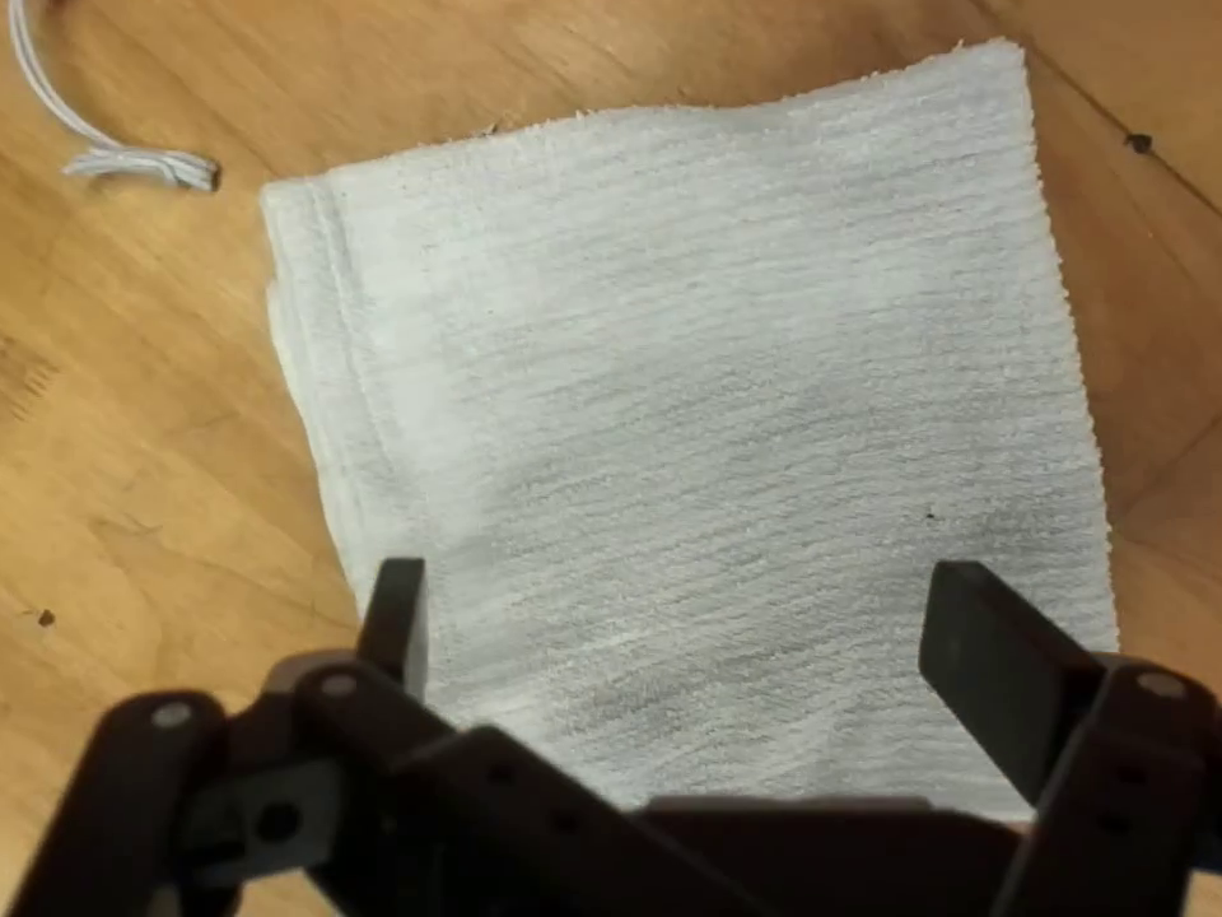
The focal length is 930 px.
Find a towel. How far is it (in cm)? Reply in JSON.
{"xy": [703, 408], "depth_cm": 25.4}
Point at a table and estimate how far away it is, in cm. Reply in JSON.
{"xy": [1, 536], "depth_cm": 29.9}
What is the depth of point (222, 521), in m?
0.29
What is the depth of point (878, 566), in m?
0.26
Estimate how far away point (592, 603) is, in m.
0.27
